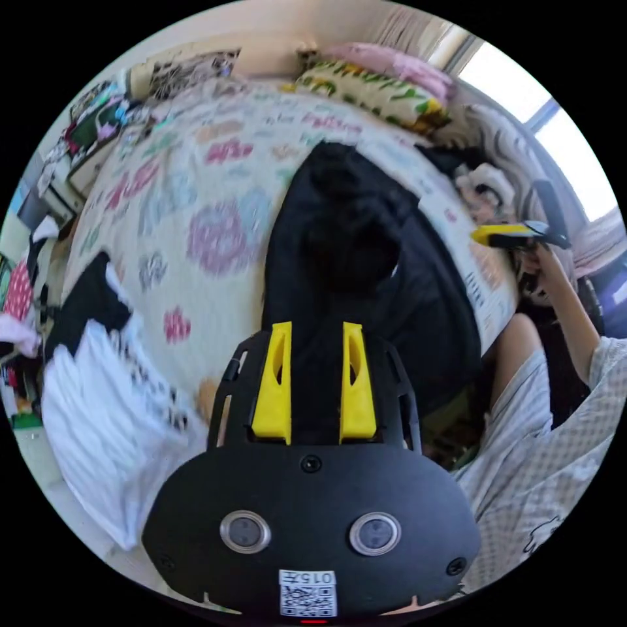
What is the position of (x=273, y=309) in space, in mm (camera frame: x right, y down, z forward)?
(-58, -14, 249)

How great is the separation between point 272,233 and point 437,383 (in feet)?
1.303

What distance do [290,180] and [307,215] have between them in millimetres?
117

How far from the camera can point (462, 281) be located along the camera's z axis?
34.5 centimetres

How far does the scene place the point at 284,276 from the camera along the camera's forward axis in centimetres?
26.2

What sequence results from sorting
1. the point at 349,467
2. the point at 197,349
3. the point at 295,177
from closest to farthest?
the point at 349,467, the point at 197,349, the point at 295,177

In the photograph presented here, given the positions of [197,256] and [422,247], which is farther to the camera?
[422,247]

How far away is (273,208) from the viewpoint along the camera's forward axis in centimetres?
29.4

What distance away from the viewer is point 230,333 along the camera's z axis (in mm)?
241

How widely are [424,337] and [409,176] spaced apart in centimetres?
49.3

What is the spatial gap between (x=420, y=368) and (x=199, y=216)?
48.1 cm

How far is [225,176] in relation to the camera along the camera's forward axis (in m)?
0.295

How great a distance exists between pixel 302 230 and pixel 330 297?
12.4 centimetres

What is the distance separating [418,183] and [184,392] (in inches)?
29.46

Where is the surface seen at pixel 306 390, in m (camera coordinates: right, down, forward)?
(-0.012, 0.097, 0.240)

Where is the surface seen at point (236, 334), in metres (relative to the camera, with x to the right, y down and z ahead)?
(-0.111, 0.020, 0.243)

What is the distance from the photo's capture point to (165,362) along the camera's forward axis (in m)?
0.211

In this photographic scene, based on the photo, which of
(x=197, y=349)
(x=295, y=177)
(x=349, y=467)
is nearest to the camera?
(x=349, y=467)

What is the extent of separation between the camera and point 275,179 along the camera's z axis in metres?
0.312

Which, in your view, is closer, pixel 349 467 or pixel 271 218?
pixel 349 467

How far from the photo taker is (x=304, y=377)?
24.2cm

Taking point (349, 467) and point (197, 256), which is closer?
point (349, 467)

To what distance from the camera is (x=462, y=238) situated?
39.3 cm
